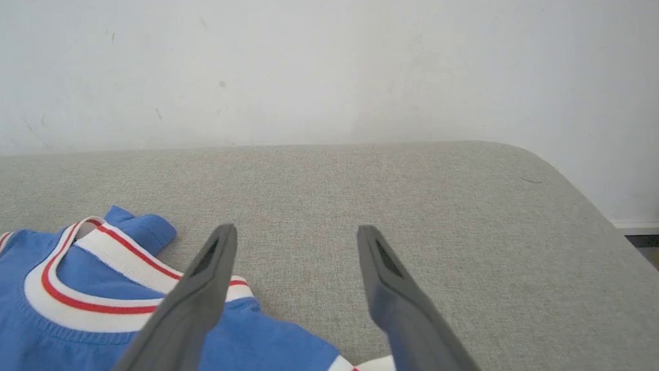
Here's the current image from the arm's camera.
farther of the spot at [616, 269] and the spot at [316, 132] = the spot at [316, 132]
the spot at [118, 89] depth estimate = 502 millimetres
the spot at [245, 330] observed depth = 179 millimetres
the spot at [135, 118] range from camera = 538 millimetres
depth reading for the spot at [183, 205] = 305 millimetres
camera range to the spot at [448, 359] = 64 millimetres
